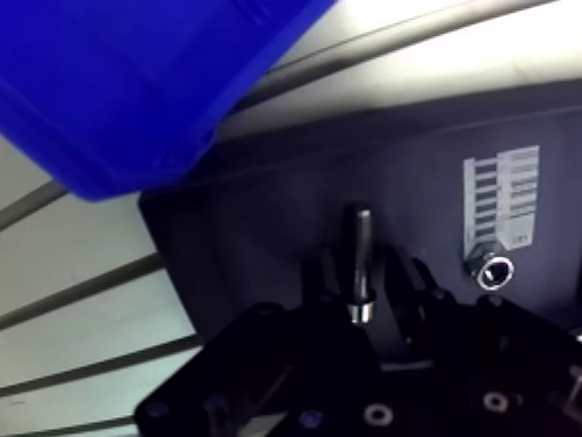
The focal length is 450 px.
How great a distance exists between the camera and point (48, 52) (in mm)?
104

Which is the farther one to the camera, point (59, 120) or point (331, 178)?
point (331, 178)

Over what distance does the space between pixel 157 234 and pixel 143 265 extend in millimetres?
57

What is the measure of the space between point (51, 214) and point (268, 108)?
0.343 ft

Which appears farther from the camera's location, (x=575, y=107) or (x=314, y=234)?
(x=314, y=234)

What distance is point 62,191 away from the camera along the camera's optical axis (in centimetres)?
17.5

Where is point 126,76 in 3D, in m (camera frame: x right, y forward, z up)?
(-0.055, 0.138, 0.048)

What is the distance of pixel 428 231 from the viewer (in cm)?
18.0

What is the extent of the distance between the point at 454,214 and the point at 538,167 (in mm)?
43

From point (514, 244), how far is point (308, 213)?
0.097m

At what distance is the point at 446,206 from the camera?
175 mm

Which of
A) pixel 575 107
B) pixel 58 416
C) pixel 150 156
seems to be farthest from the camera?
pixel 58 416

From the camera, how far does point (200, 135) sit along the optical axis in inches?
4.93

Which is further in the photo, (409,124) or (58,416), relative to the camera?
(58,416)

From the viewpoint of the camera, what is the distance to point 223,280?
18.5 cm

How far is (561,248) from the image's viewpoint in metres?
0.189

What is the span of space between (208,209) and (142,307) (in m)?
0.068

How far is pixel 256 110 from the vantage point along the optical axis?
159 millimetres

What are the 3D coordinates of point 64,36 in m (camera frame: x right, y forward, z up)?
(-0.071, 0.119, 0.058)

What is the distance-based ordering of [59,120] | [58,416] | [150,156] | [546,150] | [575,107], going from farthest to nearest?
[58,416] → [546,150] → [575,107] → [150,156] → [59,120]

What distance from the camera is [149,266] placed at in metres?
0.195

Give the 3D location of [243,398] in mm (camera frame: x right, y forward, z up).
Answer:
(-13, 111, -47)

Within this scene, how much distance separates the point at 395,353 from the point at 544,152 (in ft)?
0.394
